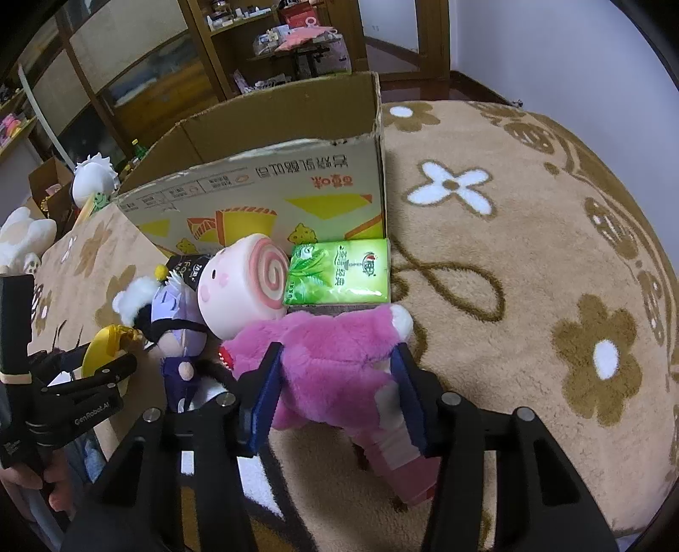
Distance between the open cardboard box seen at column 272, row 183 and pixel column 219, row 286 please
[mm] Use a full sentence. The straight-line distance between the open cardboard box seen at column 272, row 183 and pixel column 219, row 286 is 77 millimetres.
Distance between the pink plush bear seen at column 323, row 365 and the pale pink swirl-roll plush seen at column 246, row 289 please
[mm] Use a full sentence. The straight-line distance between the pink plush bear seen at column 323, row 365 and the pale pink swirl-roll plush seen at column 246, row 289 is 82 millimetres.
Distance between pixel column 307, row 182 and the green tissue pack seen at column 340, row 272 please
[mm] Use a full sentence. The straight-line distance between pixel column 307, row 182 and the green tissue pack seen at column 340, row 272 is 64 millimetres.
Distance between pixel column 128, row 365 and pixel column 368, row 434 please
[mm] Use a full sentence. The straight-line distance between pixel column 128, row 365 and pixel column 368, row 434 is 207 millimetres.
